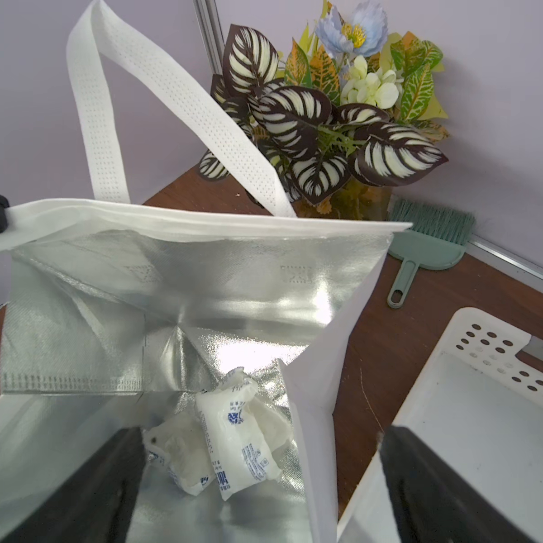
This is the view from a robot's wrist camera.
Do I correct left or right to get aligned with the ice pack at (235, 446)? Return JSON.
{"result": "left"}

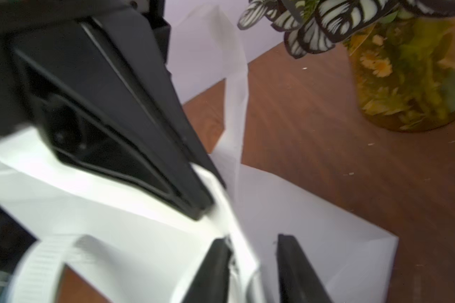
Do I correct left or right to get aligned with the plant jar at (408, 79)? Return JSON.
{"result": "right"}

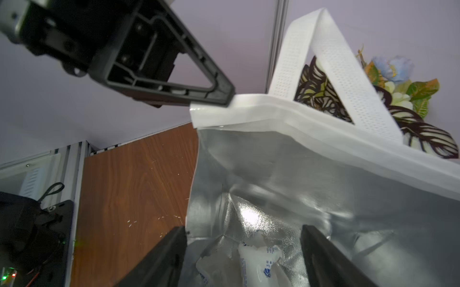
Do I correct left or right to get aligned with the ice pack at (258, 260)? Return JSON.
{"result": "right"}

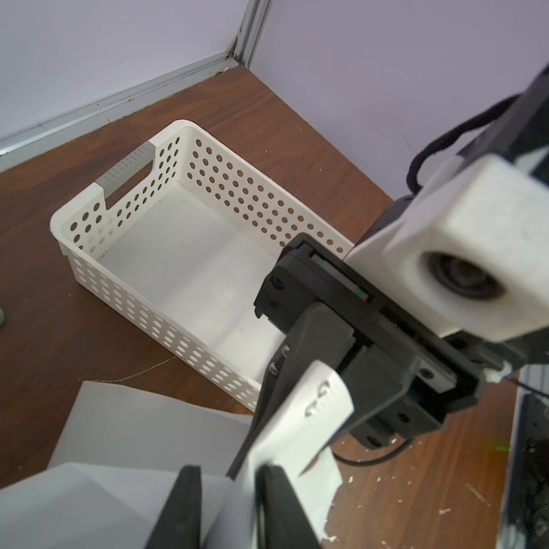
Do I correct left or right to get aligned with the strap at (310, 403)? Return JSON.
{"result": "right"}

